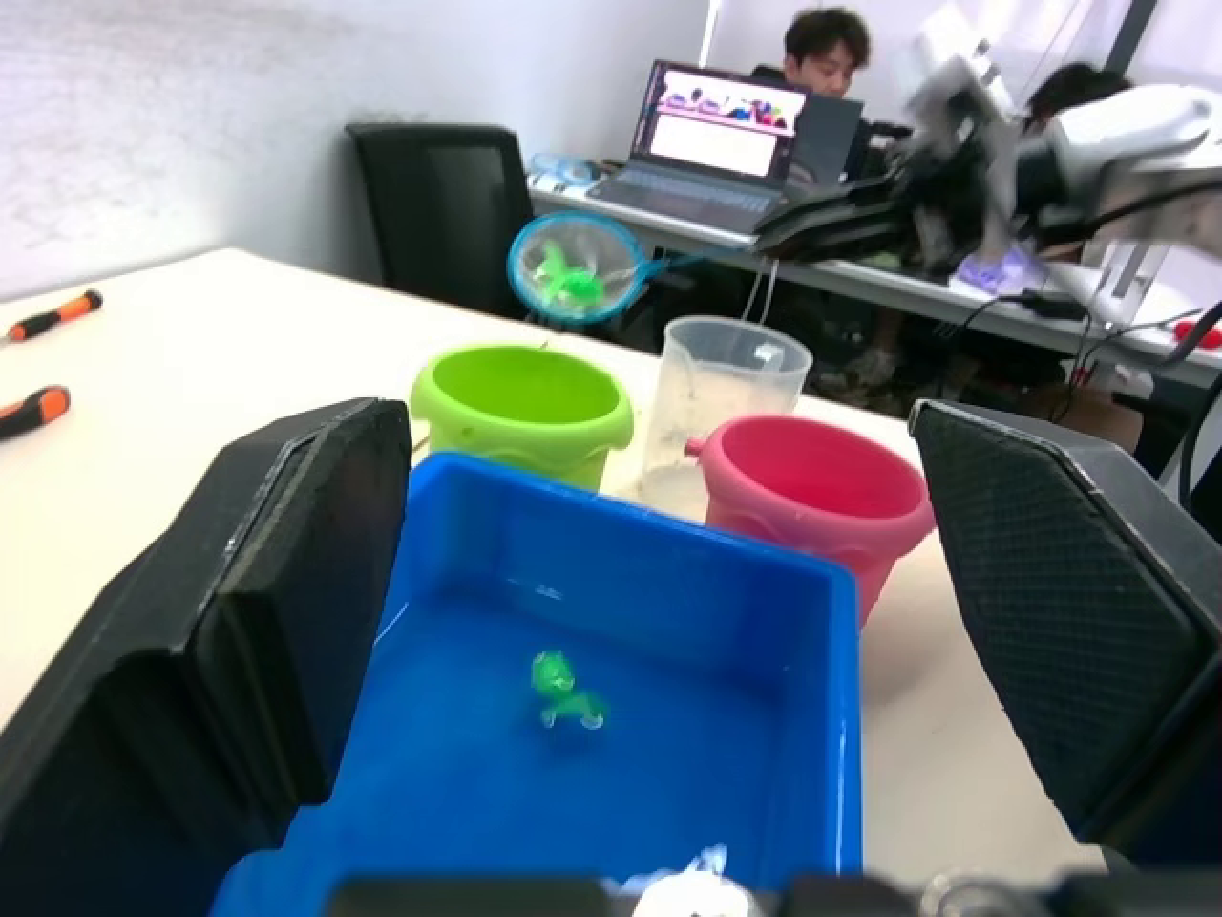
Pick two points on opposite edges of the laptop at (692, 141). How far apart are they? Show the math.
Physical size: about 31.5 cm
Endpoints: (635, 128), (789, 165)
Apparent size = sqrt((789 - 635)^2 + (165 - 128)^2) = 158 px
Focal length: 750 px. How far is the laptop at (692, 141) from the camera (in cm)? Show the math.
Depth = focal length * physical size / apparent size = 750 * 31.5 / 158 = 149.5 cm
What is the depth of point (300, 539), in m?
0.063
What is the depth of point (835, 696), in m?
0.237
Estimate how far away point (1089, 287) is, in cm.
110.8
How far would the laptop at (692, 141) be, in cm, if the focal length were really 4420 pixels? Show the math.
Depth = focal length * physical size / apparent size = 4420 * 31.5 / 158 = 881.2 cm
